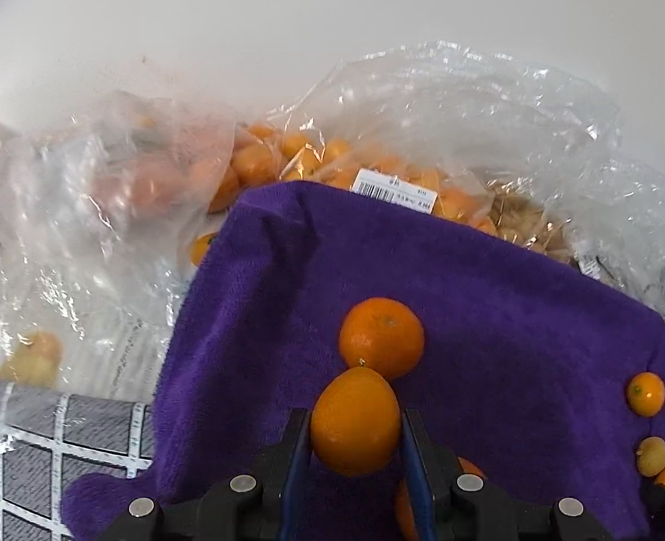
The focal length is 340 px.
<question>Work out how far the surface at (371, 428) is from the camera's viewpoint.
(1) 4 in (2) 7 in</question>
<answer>(1)</answer>
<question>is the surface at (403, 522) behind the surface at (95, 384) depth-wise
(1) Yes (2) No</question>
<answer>(2)</answer>
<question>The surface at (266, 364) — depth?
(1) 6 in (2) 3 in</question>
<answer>(1)</answer>
